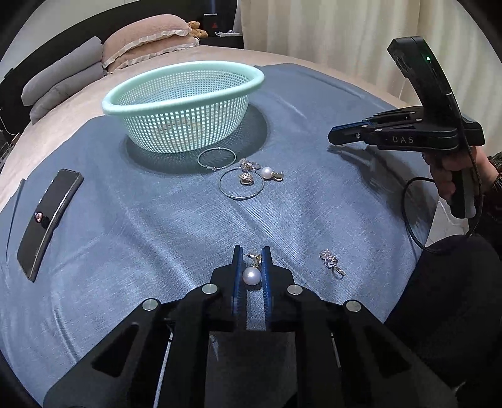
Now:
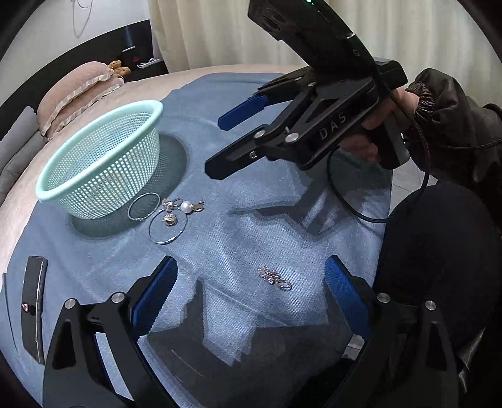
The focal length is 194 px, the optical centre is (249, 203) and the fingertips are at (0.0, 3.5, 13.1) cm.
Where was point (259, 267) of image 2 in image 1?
[322, 249]
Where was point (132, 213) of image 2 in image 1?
[202, 160]
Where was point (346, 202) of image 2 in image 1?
[406, 219]
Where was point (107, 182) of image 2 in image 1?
[183, 122]
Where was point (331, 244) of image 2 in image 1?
[382, 251]
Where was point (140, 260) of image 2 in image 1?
[204, 207]
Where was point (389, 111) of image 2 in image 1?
[468, 165]
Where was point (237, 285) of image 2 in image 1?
[300, 260]
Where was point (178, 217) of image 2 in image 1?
[254, 179]
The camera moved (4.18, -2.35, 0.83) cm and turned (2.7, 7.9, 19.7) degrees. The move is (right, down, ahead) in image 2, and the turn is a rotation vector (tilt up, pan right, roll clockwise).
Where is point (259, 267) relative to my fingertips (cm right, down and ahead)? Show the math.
In image 1: (322, 249)
Lens distortion: too large to triangulate
Depth ≈ 14.2 cm
Right of the camera ≈ 0.7 cm
Down from the camera ≈ 4.9 cm
Offset = (right, down, depth) − fingertips = (0.7, 4.9, 14.2) − (0.0, 3.5, 13.1) = (0.7, 1.4, 1.1) cm
Would the fingertips close on that exact spot? maybe
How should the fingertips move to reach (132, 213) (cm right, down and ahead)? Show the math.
In image 1: (202, 160)
Lens distortion: too large to triangulate
Depth ≈ 18.8 cm
Right of the camera ≈ -13.2 cm
Down from the camera ≈ 1.1 cm
Offset = (right, down, depth) − fingertips = (-13.2, 1.1, 18.8) − (0.0, 3.5, 13.1) = (-13.2, -2.4, 5.7) cm
Would the fingertips close on that exact spot? no
